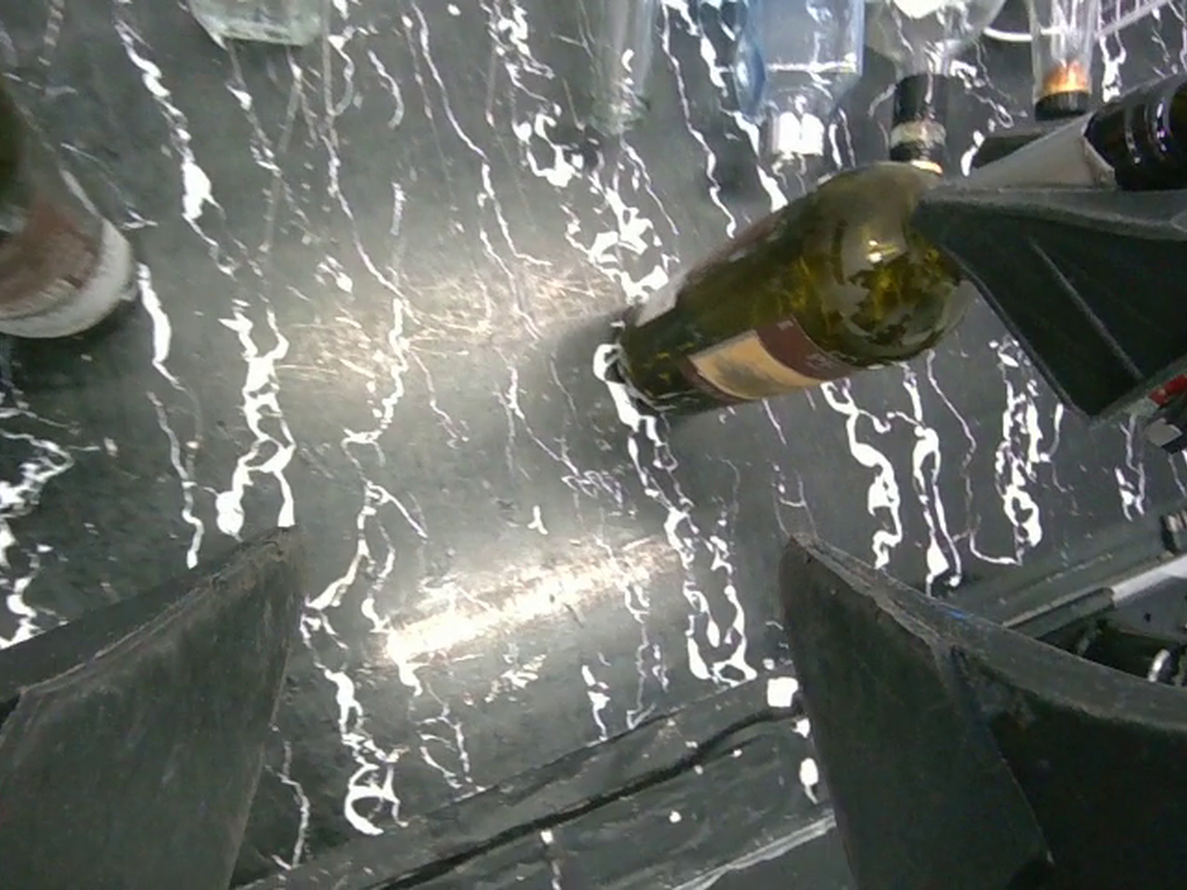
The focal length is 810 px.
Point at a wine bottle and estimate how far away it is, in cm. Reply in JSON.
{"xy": [824, 295], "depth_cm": 26.9}
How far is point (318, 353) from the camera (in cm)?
41.4
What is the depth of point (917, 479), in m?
0.51
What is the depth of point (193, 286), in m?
0.40
